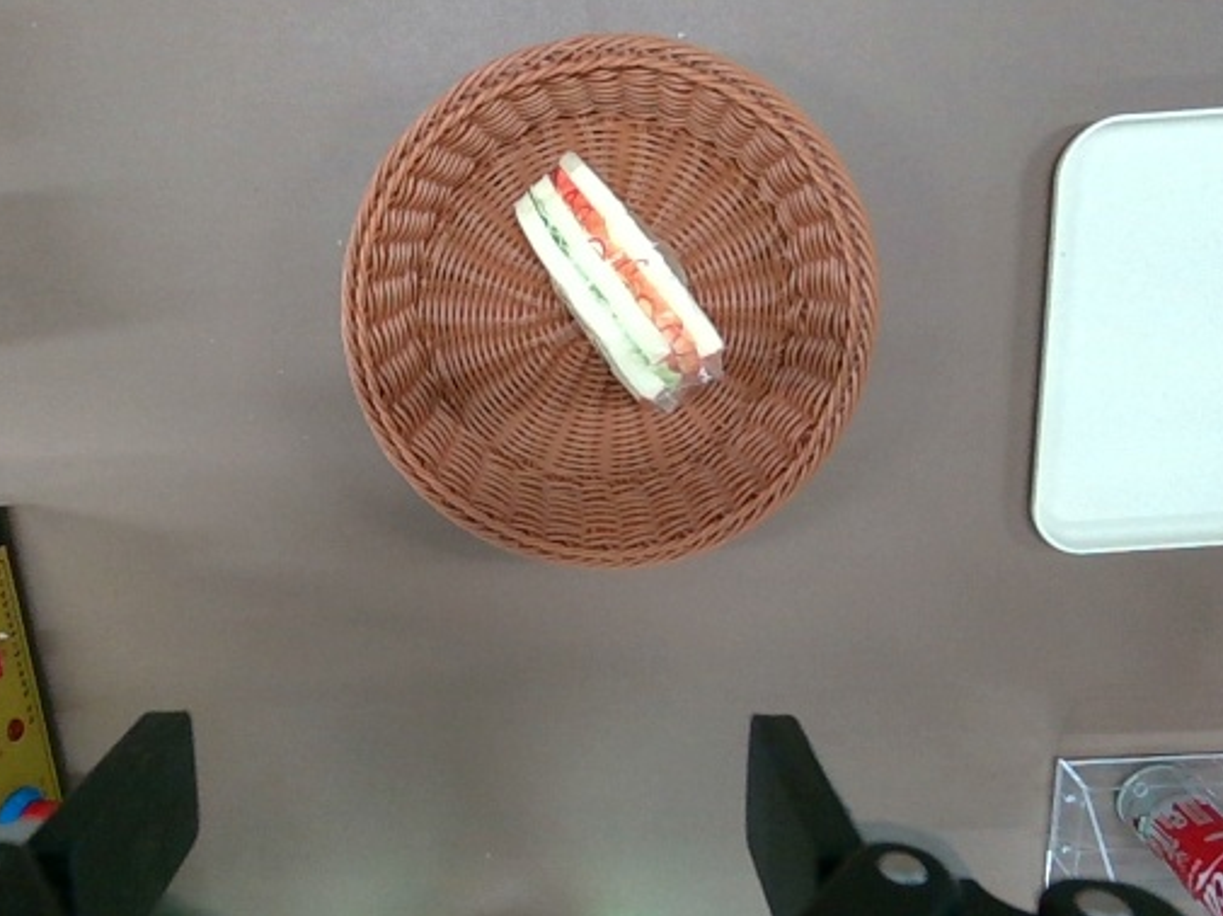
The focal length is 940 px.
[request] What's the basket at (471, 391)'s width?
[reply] ~28.5 cm
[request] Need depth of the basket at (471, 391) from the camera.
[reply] ~56.8 cm
